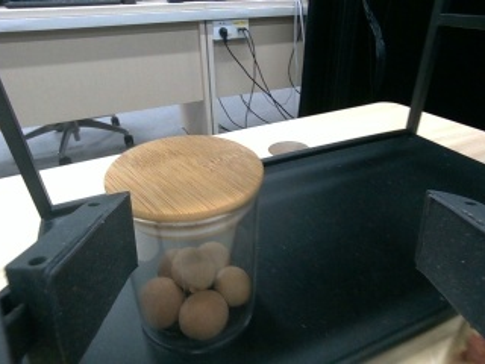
Q1. In terms of distance from the camera, by what margin does pixel (117, 23) exceed the short jar at (190, 234)?
(1) 0.22 metres
(2) 1.18 metres
(3) 0.68 metres
(4) 0.39 metres
A1. 2

Q2. Distance of pixel (243, 169) relative to the short jar at (190, 234)?
(1) 0.06 metres
(2) 0.02 metres
(3) 0.04 metres
A2. 3

Q3. Which of pixel (281, 50) and pixel (243, 169) is at the greater distance from the camera?
(1) pixel (281, 50)
(2) pixel (243, 169)
A3. 1

